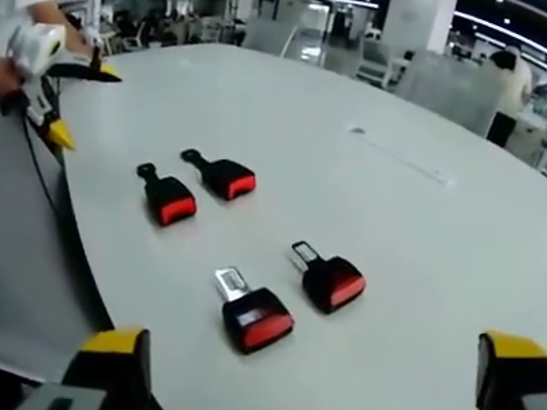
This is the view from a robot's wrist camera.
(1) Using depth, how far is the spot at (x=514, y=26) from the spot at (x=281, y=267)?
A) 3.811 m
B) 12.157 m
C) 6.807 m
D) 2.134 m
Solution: C)
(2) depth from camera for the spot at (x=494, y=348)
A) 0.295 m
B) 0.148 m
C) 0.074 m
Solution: C)
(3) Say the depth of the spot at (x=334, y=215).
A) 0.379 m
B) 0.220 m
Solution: A)
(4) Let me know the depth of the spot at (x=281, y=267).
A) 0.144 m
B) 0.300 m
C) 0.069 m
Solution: B)
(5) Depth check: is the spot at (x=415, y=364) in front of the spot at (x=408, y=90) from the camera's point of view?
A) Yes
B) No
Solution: A)
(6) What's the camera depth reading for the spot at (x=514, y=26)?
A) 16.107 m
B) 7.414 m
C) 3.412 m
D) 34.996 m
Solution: C)
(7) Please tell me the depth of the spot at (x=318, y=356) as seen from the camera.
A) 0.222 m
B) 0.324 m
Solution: A)
